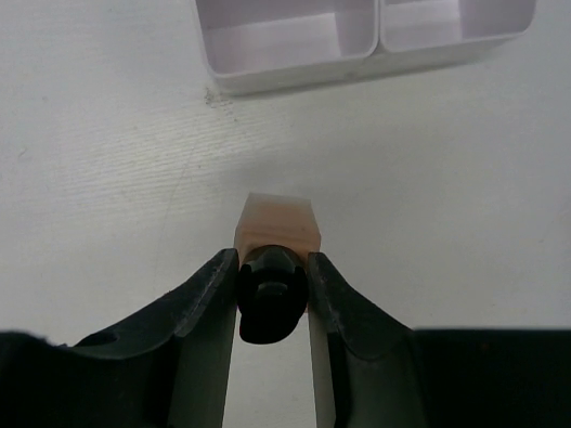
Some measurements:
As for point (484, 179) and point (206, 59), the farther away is point (484, 179).
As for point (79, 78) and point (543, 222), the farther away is point (543, 222).
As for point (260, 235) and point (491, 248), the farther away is point (491, 248).
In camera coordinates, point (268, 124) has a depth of 12 inches.
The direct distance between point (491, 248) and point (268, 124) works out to 8 inches.
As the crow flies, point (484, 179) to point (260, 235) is 9 inches.
